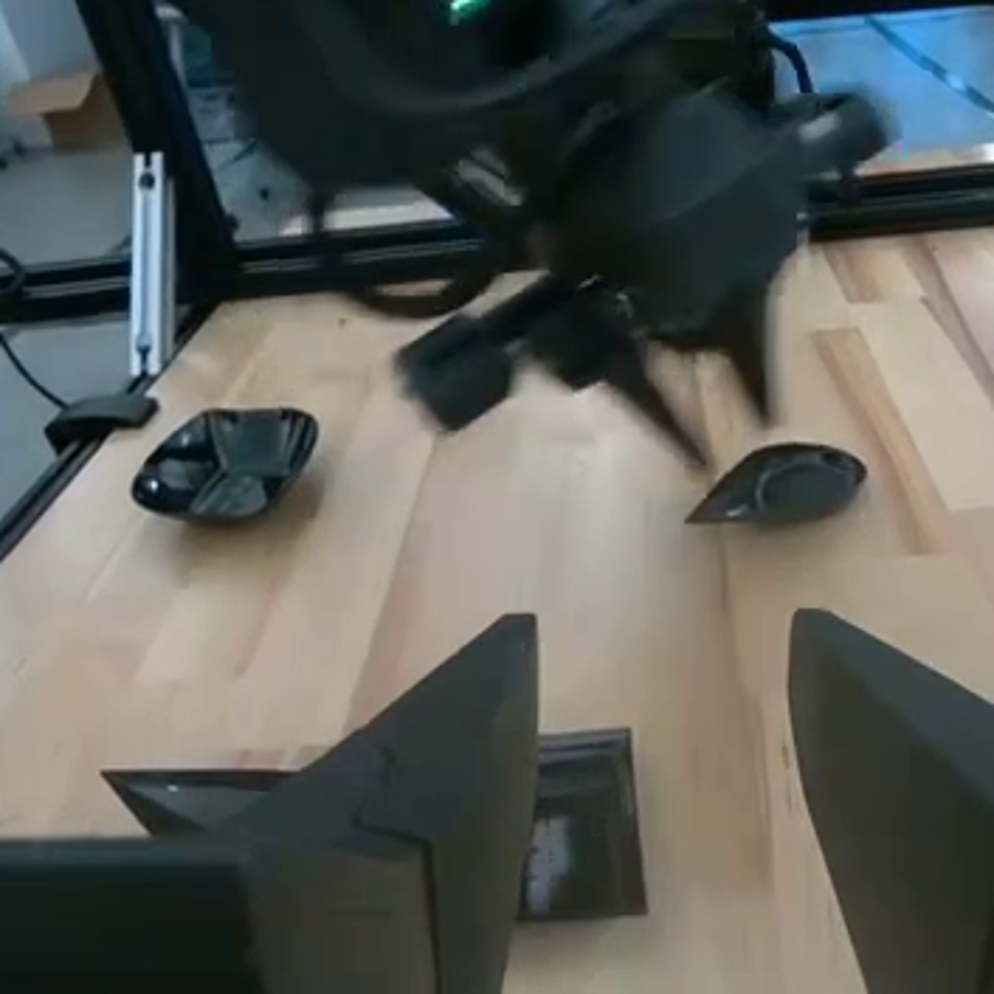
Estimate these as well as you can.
Operator: What gripper opening do I need for the black leaf-shaped mini plate? Roughly is fine.
Robot: About 0.03 meters.
Operator: Determine the length of the black leaf-shaped mini plate. Roughly is fine.
Robot: About 0.06 meters.
Operator: Estimate the distance from the camera to the black leaf-shaped mini plate. Roughly is fine.
Robot: About 0.38 meters.
